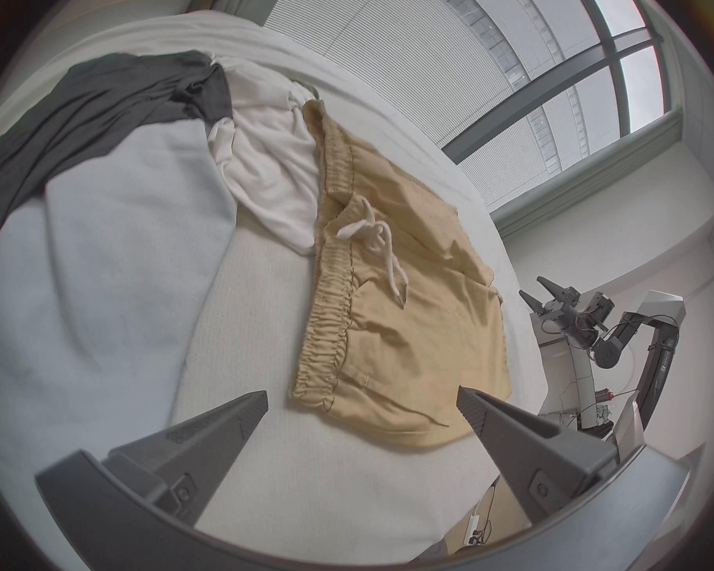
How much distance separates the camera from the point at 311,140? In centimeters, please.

Roughly 17.8 cm

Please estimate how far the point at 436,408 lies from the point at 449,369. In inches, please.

Roughly 2.4 in

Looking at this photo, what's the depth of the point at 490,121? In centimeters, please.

Roughly 90.6 cm

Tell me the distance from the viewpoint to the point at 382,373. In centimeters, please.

Roughly 15.8 cm

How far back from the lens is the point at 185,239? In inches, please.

Roughly 4.1 in

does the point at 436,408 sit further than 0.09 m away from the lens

Yes

